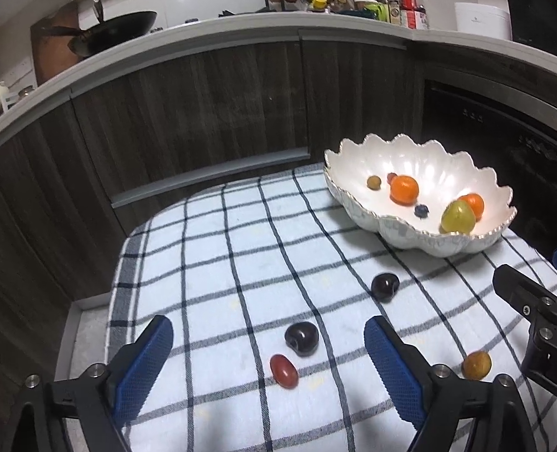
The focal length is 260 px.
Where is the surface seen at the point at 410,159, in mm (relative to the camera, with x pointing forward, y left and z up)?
(412, -239, 124)

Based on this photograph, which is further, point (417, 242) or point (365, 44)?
point (365, 44)

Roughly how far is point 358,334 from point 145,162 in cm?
63.5

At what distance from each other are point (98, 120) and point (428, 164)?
2.422ft

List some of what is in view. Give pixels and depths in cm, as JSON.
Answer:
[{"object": "small red fruit", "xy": [283, 371], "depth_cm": 17.4}, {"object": "checked cloth", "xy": [228, 255], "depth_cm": 30.3}, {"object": "dark plum", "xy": [301, 338], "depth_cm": 19.1}]

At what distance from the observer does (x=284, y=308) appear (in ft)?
0.779

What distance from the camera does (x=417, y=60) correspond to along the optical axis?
0.608 metres

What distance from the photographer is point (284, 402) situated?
6.41 inches

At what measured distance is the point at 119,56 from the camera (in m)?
0.406

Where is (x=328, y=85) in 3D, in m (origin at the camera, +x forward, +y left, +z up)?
(0.624, -0.138, 0.388)

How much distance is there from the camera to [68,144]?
0.483 meters

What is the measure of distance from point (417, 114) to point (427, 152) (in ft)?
1.466

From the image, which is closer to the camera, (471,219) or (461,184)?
(471,219)

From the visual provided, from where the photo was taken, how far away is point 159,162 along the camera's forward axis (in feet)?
2.015

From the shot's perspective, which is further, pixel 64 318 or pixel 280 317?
pixel 64 318

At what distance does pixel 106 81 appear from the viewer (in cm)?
44.2

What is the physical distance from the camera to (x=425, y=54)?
22.40 inches

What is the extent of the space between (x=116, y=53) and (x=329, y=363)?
2.255 feet
